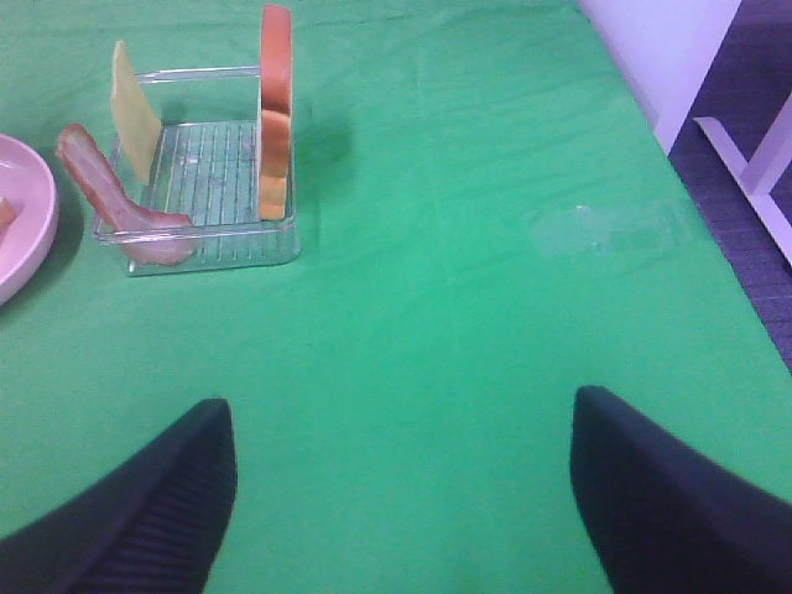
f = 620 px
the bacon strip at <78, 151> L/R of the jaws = left
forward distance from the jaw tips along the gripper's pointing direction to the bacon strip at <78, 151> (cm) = 30
